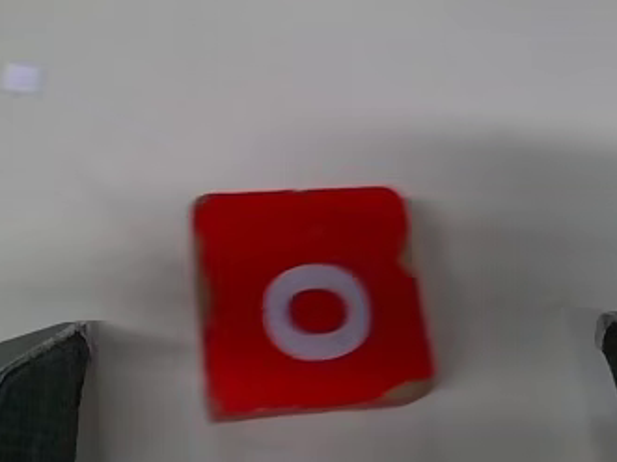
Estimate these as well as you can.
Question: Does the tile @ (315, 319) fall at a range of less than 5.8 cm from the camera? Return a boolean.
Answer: false

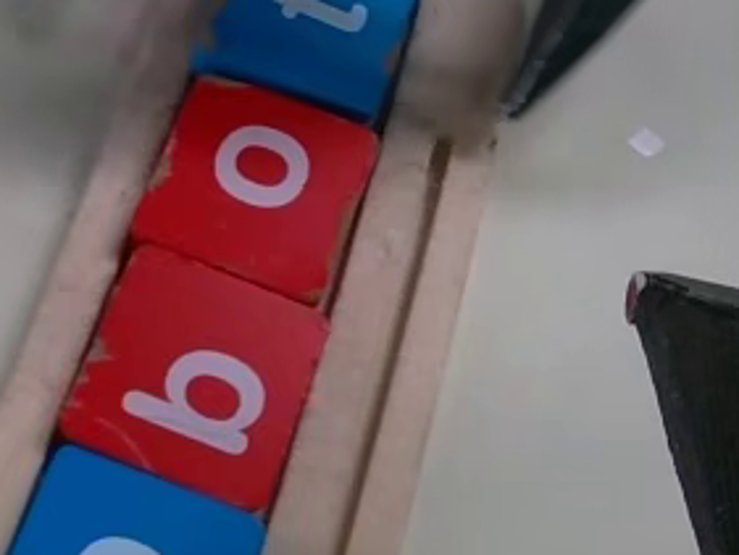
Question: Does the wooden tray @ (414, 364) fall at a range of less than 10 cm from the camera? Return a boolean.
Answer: false

